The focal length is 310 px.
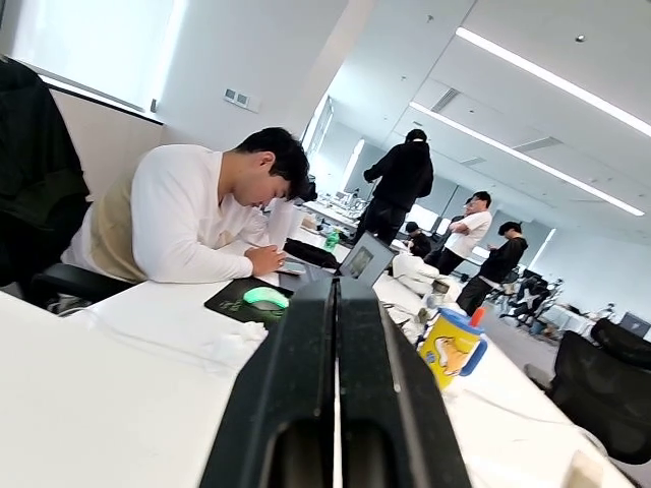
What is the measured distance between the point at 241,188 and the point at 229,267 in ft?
0.934

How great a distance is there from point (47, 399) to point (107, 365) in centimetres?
7.8

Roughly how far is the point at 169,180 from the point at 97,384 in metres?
0.480

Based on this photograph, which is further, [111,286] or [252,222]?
[252,222]

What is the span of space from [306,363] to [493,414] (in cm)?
84.7

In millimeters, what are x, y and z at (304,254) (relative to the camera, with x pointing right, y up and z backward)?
(-114, 46, -1272)

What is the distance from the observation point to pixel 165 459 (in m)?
0.331

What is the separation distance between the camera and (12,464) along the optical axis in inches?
10.41

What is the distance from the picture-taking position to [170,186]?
69.8 centimetres

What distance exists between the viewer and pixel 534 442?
2.245 feet

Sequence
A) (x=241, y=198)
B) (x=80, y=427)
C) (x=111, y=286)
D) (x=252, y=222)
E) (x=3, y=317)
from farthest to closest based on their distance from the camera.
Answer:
1. (x=252, y=222)
2. (x=241, y=198)
3. (x=111, y=286)
4. (x=3, y=317)
5. (x=80, y=427)

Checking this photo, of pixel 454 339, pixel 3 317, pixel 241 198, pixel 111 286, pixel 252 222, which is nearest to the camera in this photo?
pixel 3 317

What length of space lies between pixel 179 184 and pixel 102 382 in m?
0.468

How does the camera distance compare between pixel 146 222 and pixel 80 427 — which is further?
pixel 146 222

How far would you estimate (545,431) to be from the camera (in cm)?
75.9

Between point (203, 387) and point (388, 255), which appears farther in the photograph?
point (388, 255)

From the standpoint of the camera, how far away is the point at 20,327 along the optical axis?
0.404 meters

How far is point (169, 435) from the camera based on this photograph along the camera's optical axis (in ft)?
1.175

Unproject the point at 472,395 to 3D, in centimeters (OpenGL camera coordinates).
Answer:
(35.3, -32.8, -77.7)

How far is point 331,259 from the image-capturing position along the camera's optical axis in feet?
4.260

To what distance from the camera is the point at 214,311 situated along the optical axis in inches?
25.19

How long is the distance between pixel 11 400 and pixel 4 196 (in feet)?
2.534

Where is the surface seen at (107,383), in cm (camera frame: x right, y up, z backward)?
(-28.2, -14.8, -38.6)
